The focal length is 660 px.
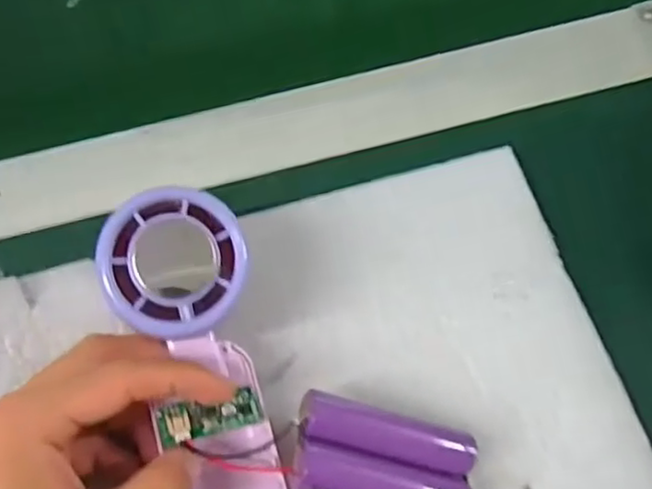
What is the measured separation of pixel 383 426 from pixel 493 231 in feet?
0.341

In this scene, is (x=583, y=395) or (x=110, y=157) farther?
(x=110, y=157)

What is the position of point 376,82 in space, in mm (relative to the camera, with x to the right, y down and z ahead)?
(24, -84, 352)

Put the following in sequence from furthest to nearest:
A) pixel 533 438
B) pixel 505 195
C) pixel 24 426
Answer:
pixel 505 195 > pixel 533 438 > pixel 24 426

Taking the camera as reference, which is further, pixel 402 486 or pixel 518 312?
pixel 518 312

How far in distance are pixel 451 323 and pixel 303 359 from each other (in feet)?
0.212

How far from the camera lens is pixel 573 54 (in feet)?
1.202

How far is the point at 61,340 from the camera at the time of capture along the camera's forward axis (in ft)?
0.873

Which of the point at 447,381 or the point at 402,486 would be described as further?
the point at 447,381

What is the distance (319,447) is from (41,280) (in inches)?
5.70

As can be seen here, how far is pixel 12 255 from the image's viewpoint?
29.1 centimetres

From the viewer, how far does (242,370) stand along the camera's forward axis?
252 millimetres

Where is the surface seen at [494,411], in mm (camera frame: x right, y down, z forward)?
(66, 68, 283)

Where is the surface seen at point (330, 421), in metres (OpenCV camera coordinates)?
(0.000, 0.065, 0.245)

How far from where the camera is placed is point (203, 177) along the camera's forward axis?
1.036 feet

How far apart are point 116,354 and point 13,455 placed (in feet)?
0.165

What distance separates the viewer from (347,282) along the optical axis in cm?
29.6

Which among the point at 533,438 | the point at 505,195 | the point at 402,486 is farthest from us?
the point at 505,195

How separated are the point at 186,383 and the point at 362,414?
0.226ft

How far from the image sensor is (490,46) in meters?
0.365

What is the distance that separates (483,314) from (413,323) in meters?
0.030

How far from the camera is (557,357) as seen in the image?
291mm

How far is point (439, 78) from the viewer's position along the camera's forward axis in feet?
1.172
